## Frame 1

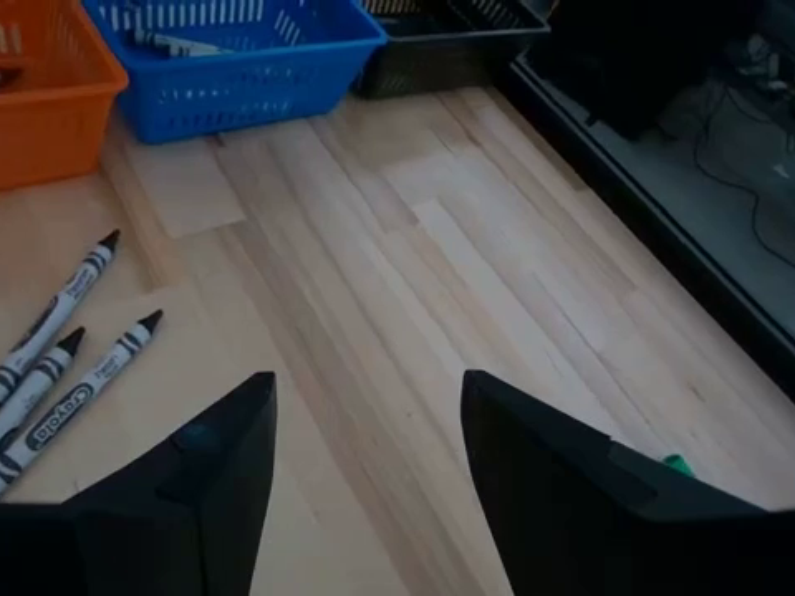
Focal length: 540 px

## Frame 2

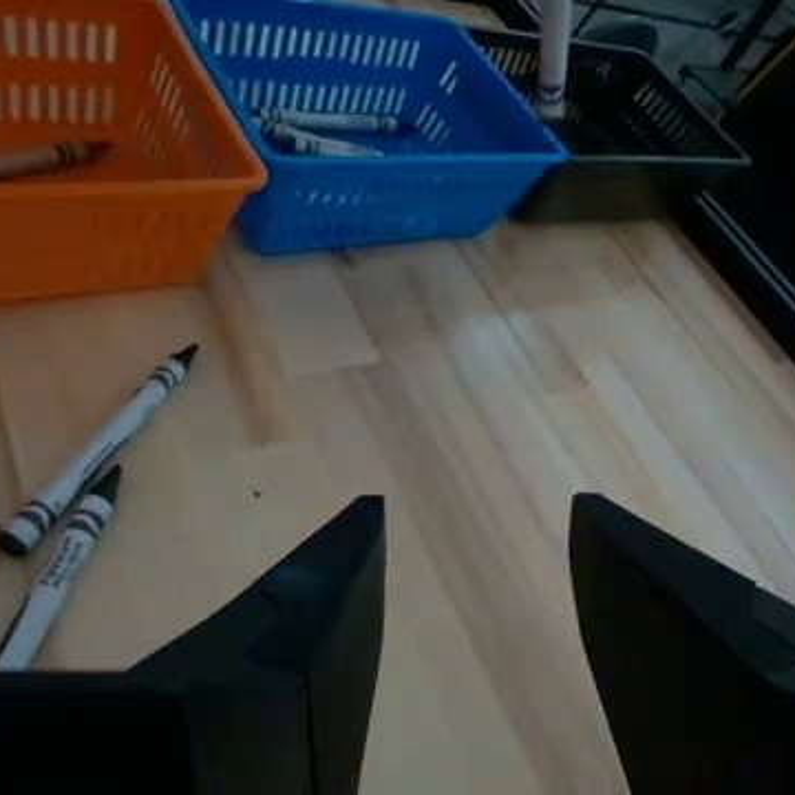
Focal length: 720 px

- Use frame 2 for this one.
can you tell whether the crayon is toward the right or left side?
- left
